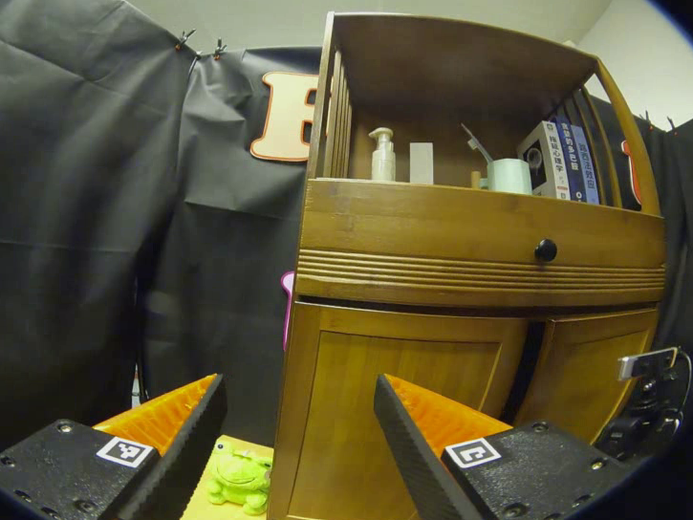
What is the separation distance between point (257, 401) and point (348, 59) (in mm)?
906

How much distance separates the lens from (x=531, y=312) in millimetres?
296

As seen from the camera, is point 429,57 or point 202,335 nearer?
point 429,57

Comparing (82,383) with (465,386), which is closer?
(465,386)

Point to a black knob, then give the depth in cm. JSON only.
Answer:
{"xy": [546, 250], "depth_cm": 28.2}

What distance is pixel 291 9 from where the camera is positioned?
68.9 cm

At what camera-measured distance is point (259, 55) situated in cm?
72.1

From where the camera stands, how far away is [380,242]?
314mm

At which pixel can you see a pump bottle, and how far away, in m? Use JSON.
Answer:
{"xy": [382, 156], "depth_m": 0.551}

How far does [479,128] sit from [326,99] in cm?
49.1

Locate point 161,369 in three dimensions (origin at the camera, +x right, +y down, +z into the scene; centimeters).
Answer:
(-40.3, 29.2, 55.6)

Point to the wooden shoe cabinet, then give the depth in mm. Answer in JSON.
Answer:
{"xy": [476, 225], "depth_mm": 304}

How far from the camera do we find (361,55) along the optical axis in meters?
0.514

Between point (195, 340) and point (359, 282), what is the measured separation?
49.3cm

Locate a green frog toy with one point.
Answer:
(239, 482)

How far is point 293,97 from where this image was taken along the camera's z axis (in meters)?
0.720

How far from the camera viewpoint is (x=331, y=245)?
320 mm

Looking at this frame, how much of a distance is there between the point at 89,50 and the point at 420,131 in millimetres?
796

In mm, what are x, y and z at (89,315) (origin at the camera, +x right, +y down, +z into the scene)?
(-436, 123, 383)

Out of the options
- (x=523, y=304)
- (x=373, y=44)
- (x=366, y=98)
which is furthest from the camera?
(x=366, y=98)

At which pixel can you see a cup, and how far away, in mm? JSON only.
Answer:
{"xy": [509, 174], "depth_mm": 434}

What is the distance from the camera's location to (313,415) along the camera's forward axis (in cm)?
31.8
